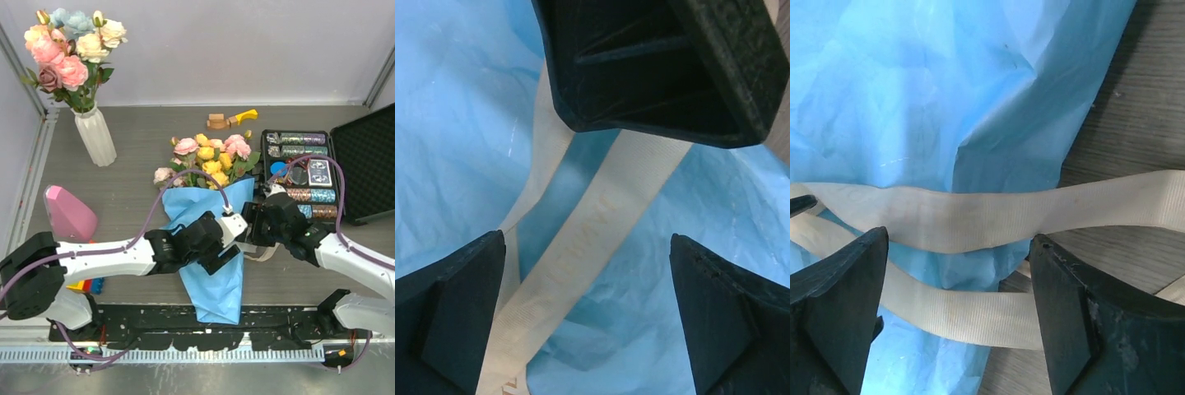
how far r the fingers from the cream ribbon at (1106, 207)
0.067 metres
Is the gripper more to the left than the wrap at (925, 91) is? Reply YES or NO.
NO
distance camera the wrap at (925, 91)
0.153 metres
